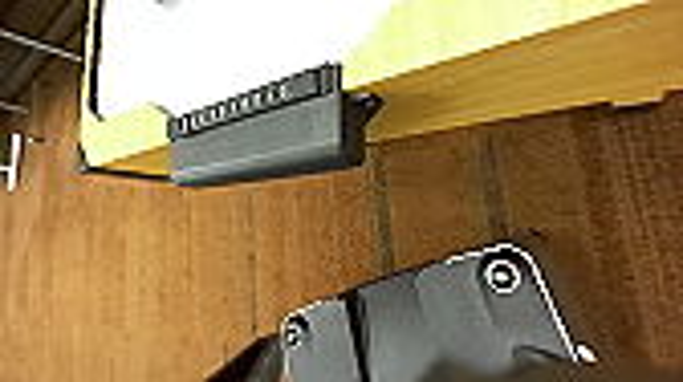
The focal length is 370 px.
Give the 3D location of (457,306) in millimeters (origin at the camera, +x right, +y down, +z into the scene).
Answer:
(220, 216, 686)

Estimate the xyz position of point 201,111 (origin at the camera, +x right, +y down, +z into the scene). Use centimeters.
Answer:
(-13.1, -7.6, 34.8)

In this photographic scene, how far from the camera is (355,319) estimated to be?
86.0 cm

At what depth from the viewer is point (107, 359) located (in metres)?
2.197

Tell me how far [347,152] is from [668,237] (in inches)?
30.97

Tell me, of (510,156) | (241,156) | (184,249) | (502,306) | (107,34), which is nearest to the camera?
(241,156)

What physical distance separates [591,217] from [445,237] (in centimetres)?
33.3

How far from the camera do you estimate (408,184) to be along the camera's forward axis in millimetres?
1063

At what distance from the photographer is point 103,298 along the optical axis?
2.294 meters

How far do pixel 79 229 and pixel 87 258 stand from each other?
0.251m

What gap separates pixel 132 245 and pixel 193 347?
2.559 feet

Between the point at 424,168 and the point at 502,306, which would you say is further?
the point at 424,168

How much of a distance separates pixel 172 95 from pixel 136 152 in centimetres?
10.4

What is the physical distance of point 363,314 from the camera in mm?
857

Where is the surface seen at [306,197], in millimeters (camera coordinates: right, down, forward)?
(-116, 20, 1296)

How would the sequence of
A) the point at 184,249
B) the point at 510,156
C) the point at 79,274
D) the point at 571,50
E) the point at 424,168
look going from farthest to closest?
the point at 79,274
the point at 184,249
the point at 424,168
the point at 510,156
the point at 571,50

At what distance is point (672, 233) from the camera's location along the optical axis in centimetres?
71.4

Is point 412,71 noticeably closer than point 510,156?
Yes

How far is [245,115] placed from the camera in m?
0.315

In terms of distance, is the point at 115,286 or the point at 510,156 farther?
the point at 115,286

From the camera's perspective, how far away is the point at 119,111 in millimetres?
480

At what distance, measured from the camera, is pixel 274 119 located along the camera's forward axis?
30.0 centimetres

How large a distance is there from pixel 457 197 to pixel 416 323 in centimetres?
36.6
